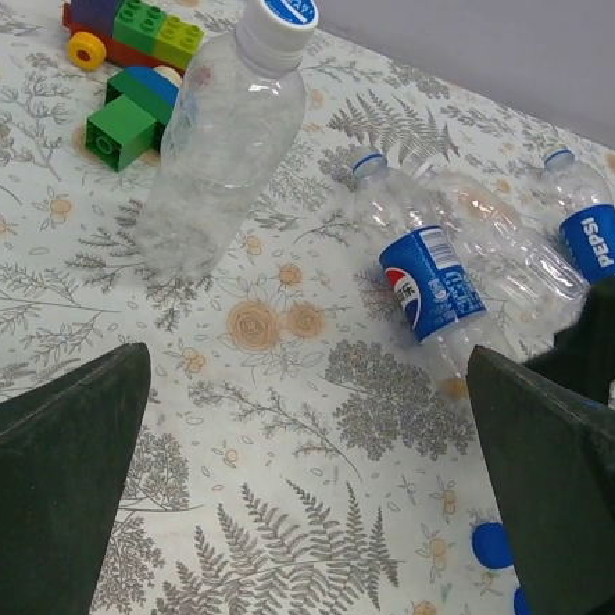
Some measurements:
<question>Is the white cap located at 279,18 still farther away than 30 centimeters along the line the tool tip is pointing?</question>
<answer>No</answer>
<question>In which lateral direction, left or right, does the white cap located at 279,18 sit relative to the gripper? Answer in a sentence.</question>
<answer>To line up with the white cap located at 279,18, the gripper must shift left.</answer>
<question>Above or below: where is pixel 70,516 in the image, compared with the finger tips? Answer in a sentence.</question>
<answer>In the image, pixel 70,516 is below the finger tips.</answer>
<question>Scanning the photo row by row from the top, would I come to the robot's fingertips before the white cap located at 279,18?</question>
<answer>No.</answer>
